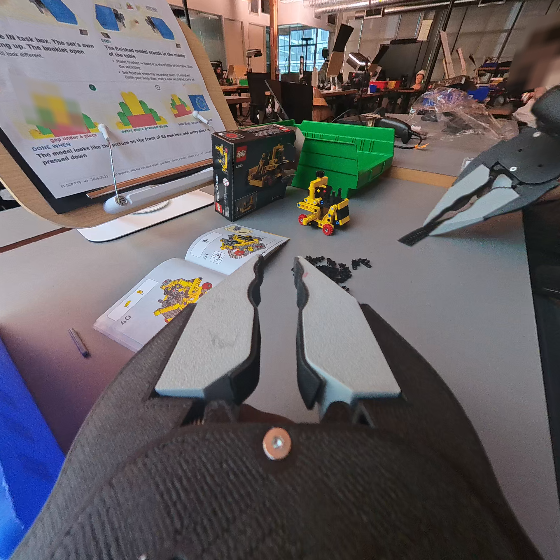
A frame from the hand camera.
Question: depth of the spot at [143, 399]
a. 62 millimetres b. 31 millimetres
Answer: a

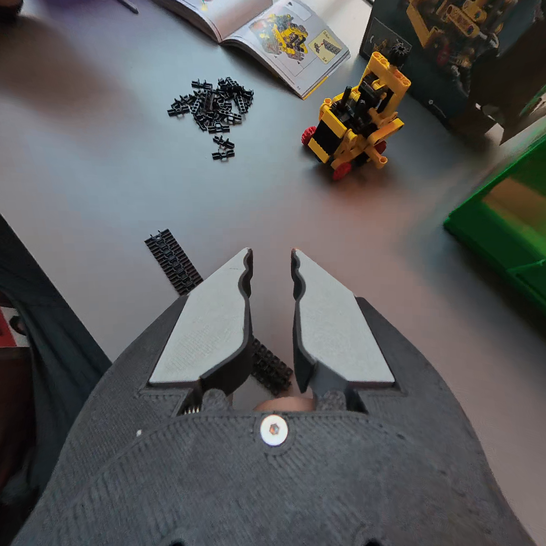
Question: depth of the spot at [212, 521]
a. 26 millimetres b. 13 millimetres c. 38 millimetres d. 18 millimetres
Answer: c

